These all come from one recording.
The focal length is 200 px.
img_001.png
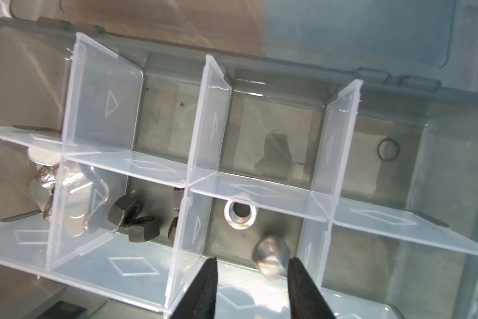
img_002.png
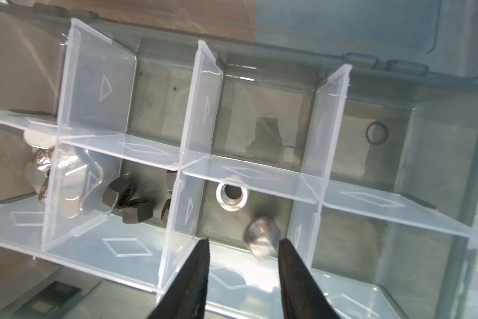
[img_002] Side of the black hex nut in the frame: left.
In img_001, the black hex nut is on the left.
